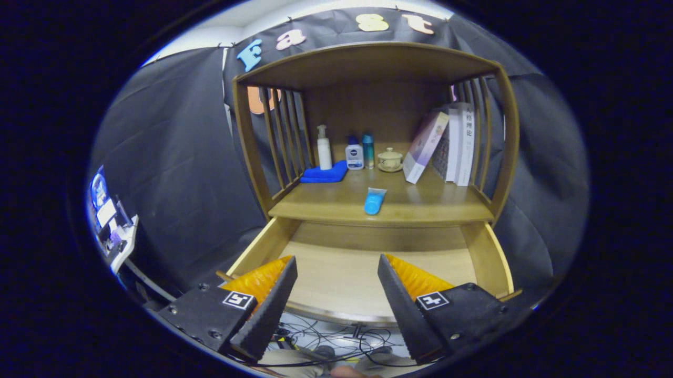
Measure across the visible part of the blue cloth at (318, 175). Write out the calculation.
Physical span ≈ 16.4 cm
Edges: (299, 180), (347, 169)
Span in the image = √((347 - 299)² + (180 - 169)²) = 49 px
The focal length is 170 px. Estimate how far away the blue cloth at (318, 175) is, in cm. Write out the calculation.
Distance = focal length · physical span / span in the image = 170 · 16.4 / 49 = 56.9 cm
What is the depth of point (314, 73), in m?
0.330
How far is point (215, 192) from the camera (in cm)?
87.5
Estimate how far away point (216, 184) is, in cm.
87.1
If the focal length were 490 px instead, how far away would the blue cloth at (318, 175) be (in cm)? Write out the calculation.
Distance = focal length · physical span / span in the image = 490 · 16.4 / 49 = 164.0 cm
